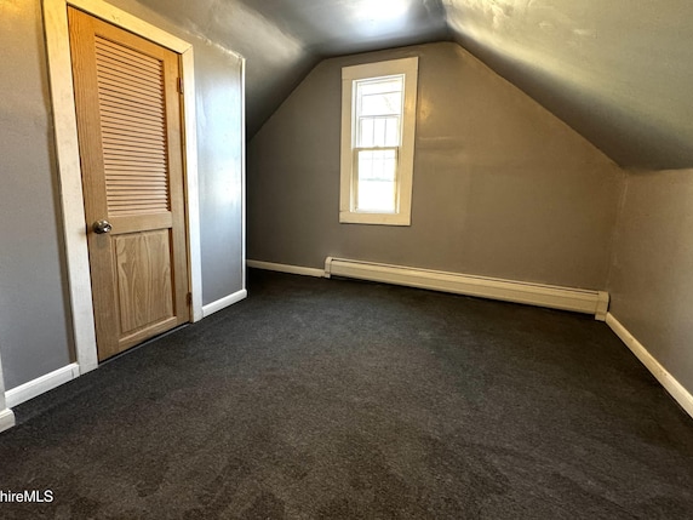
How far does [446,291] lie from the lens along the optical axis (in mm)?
3766

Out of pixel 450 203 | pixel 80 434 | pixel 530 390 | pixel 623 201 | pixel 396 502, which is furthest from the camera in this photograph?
pixel 450 203

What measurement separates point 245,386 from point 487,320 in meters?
2.08

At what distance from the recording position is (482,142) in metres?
3.48

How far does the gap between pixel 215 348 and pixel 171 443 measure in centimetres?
94

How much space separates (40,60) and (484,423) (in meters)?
2.81

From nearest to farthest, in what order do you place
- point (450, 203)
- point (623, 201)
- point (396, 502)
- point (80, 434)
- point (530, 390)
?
point (396, 502)
point (80, 434)
point (530, 390)
point (623, 201)
point (450, 203)

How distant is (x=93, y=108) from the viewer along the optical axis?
2024 mm

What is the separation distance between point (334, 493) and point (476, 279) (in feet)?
9.07

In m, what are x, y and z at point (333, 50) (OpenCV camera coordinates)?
(-0.13, -2.19, 3.73)

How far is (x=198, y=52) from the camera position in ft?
8.73

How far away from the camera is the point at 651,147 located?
2.22m

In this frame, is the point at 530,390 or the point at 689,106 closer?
the point at 689,106

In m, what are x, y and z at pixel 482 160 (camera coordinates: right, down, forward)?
(1.34, -0.98, 3.50)

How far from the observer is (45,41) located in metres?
1.77

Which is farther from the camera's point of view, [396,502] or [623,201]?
[623,201]

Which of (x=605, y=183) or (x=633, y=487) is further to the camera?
(x=605, y=183)

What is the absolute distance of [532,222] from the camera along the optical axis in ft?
11.2

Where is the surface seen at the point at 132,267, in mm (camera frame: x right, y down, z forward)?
(-1412, 48, 2368)

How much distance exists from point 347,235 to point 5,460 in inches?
129

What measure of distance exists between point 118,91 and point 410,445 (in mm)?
2531

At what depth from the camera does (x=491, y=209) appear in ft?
11.6

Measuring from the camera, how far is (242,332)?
273 centimetres
